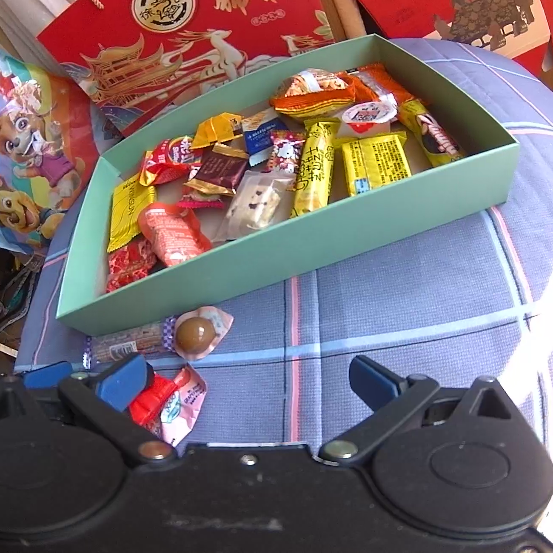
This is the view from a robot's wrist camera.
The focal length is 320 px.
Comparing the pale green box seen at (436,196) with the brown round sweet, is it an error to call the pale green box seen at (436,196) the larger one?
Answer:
no
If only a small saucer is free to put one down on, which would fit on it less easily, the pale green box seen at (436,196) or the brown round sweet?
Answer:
the pale green box
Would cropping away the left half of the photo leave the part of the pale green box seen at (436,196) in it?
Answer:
yes
